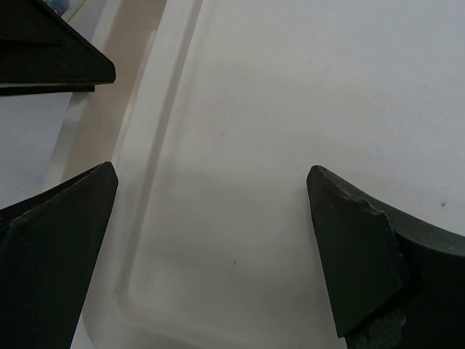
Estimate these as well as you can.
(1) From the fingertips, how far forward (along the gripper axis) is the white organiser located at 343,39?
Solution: Approx. 6.3 centimeters.
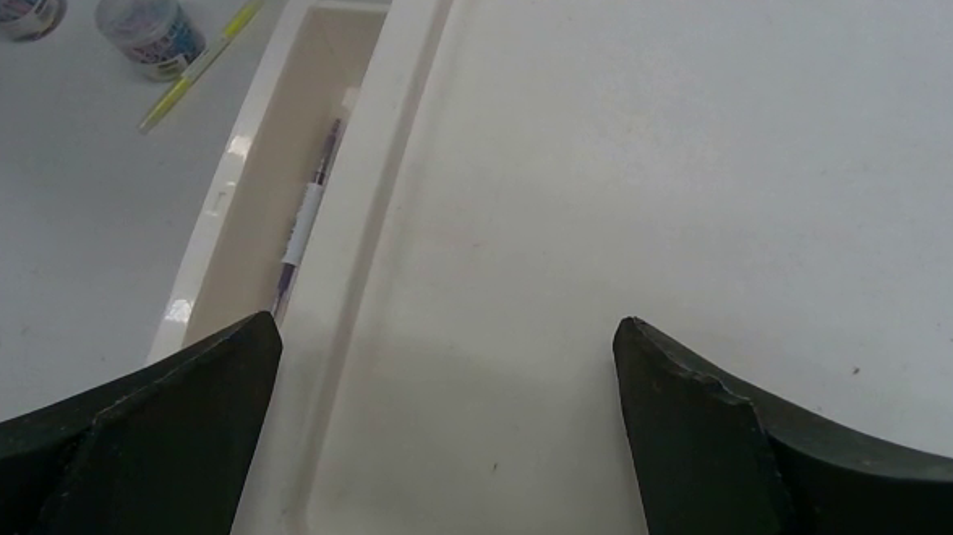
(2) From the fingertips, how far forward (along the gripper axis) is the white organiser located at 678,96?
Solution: Approx. 6.8 centimeters.
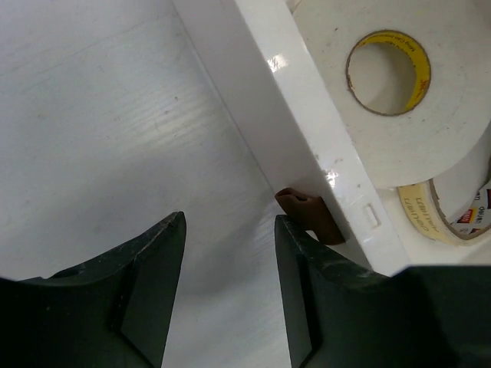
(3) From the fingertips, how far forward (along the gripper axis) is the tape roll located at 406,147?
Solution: Approx. 2.5 centimeters.
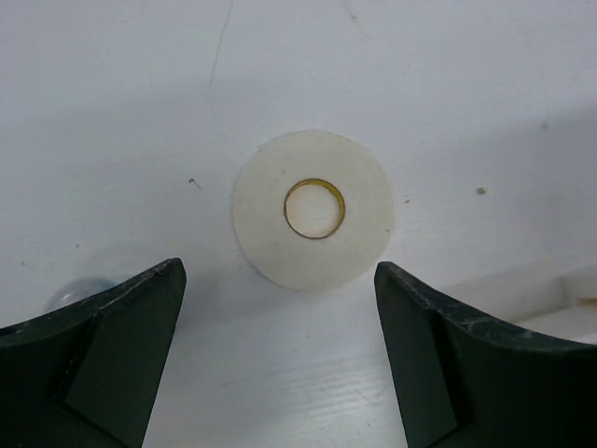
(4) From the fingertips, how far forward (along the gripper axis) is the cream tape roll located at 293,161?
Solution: Approx. 11.5 centimeters.
